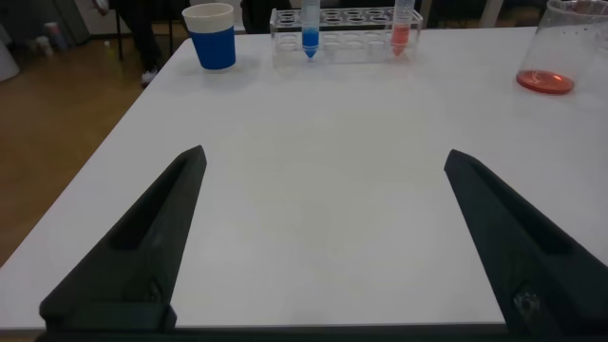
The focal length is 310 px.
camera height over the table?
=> It's 224 mm up.
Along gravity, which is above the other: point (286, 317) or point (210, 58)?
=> It's point (210, 58).
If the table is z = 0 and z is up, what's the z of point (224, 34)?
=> It's 61 mm up.
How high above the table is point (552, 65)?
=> Its height is 43 mm.
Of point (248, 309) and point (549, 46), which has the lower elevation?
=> It's point (248, 309).
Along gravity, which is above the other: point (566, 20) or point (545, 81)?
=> Point (566, 20) is higher.
